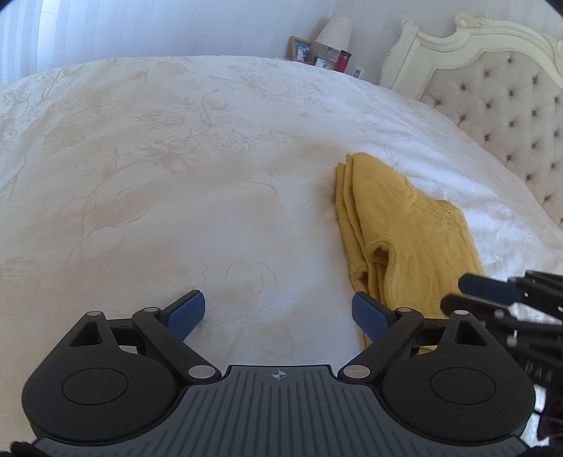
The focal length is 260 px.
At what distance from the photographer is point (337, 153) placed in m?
0.34

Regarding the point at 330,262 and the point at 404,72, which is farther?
the point at 404,72

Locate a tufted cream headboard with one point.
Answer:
[499, 91]

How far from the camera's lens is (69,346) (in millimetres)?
61

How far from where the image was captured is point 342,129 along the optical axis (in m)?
0.42

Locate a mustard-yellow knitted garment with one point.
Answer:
[404,242]

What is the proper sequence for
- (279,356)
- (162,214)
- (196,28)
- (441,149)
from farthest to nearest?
(196,28) → (441,149) → (162,214) → (279,356)

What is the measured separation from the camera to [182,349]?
2.75 inches

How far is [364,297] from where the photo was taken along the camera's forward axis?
12.8 centimetres

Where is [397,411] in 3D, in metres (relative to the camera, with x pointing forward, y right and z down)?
(0.044, 0.026, 0.039)

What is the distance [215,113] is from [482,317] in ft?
1.19

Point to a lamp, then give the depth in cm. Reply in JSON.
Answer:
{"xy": [334, 31], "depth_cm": 117.0}

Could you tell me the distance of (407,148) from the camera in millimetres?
481

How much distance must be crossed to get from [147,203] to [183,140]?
10.5 cm

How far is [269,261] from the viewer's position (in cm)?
19.3

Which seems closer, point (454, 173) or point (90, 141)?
point (90, 141)

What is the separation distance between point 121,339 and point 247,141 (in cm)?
26.1

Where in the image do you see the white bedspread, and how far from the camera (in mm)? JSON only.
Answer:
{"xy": [175, 175], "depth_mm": 220}

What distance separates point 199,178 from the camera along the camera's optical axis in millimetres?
228

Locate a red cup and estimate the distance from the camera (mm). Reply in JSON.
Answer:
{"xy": [343, 59], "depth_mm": 1096}

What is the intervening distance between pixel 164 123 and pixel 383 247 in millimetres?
272

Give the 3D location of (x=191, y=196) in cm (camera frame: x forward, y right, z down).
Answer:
(21.0, -7.2, -3.3)
